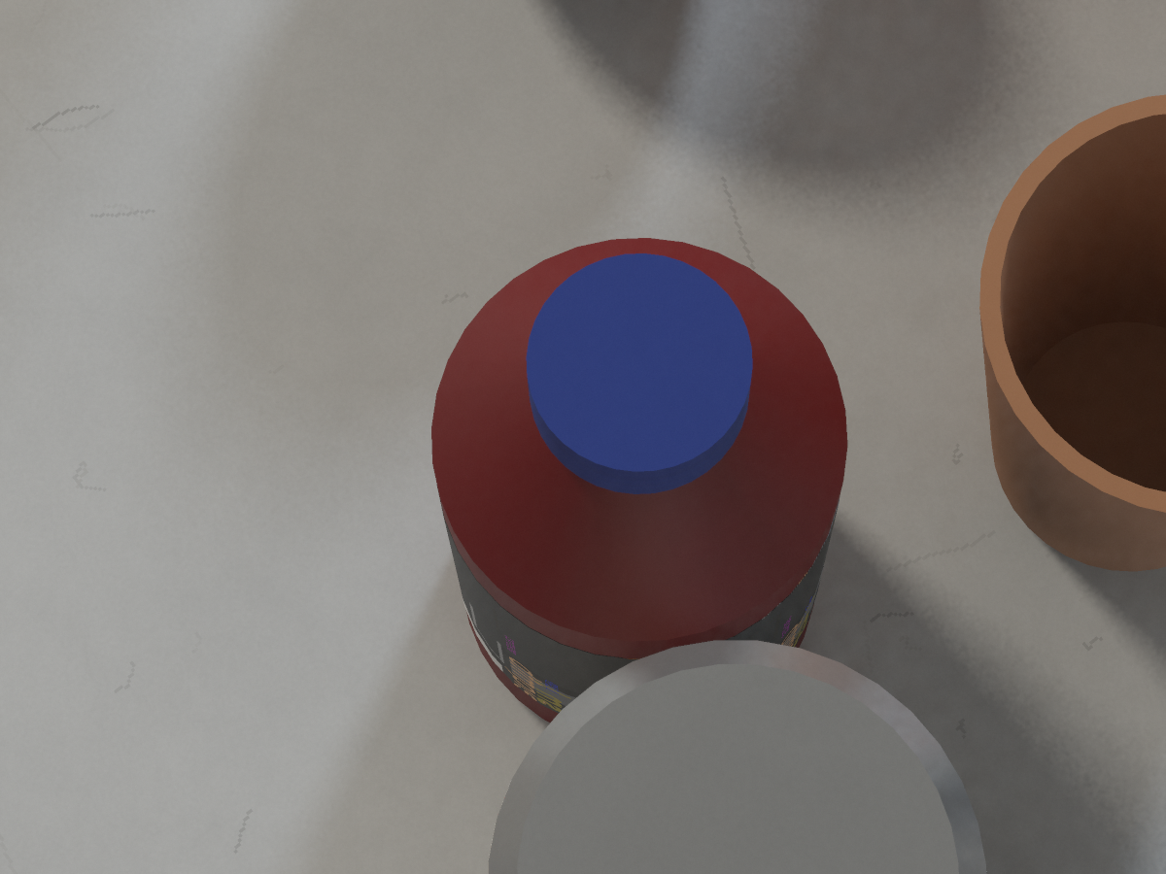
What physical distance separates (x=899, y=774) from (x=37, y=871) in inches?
7.13

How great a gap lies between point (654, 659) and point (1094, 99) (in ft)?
0.612

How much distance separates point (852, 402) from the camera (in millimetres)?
612

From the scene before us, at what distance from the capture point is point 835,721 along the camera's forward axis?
0.475 meters

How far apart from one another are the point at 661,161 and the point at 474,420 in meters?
0.129

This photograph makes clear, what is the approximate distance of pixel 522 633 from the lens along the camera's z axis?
0.531 metres

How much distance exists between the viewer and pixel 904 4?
0.629 metres

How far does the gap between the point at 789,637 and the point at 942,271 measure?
84 millimetres

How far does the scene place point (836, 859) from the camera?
18.53 inches

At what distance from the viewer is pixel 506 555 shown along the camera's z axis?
1.659 feet

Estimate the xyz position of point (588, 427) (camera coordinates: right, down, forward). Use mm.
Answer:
(1, -1, 474)

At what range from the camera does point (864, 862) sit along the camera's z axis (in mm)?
470

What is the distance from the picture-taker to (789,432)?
501 mm

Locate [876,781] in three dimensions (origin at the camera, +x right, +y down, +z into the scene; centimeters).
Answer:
(3.9, 4.5, 47.3)

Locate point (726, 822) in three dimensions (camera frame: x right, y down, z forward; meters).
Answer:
(0.019, 0.051, 0.472)

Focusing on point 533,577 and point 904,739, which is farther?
point 533,577

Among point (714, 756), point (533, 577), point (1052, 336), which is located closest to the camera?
point (714, 756)

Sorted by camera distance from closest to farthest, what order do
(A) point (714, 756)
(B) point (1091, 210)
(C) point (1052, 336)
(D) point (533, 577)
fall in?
(A) point (714, 756), (D) point (533, 577), (B) point (1091, 210), (C) point (1052, 336)

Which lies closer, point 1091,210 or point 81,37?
point 1091,210

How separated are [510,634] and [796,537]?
0.180 feet

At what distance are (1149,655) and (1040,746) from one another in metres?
0.024

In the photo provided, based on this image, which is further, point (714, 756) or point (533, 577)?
point (533, 577)

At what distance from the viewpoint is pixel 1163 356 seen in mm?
609
